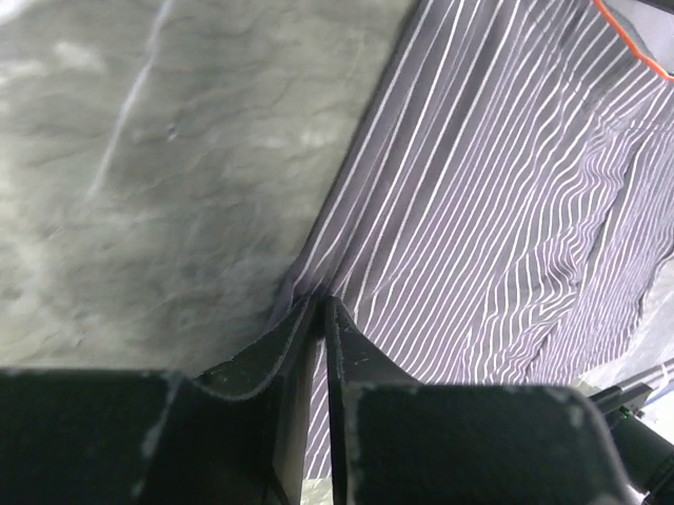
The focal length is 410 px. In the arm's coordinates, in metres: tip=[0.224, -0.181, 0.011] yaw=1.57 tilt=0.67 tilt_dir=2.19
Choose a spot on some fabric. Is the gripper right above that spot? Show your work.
Fabric: at (492, 237)
Where the gripper would land: (314, 299)
Error right in the image: about 0.092 m
Error up in the image: about 0.003 m
Image right, in the arm's axes = (cos(yaw), sin(yaw)) = (cos(1.57), sin(1.57)) = (0.001, 1.000)
Image up, in the arm's axes = (-sin(yaw), cos(yaw)) = (-1.000, 0.001)
Move = error right * image right + error up * image up = 0.092 * (0.001, 1.000) + 0.003 * (-1.000, 0.001) = (-0.003, 0.092) m
New position = tip + move = (0.224, -0.181) + (-0.003, 0.092) = (0.221, -0.089) m
Length of the move = sqrt((-0.003)^2 + 0.092^2) = 0.092 m
Lined up (within 0.02 m)? 0.092 >= 0.02, so no
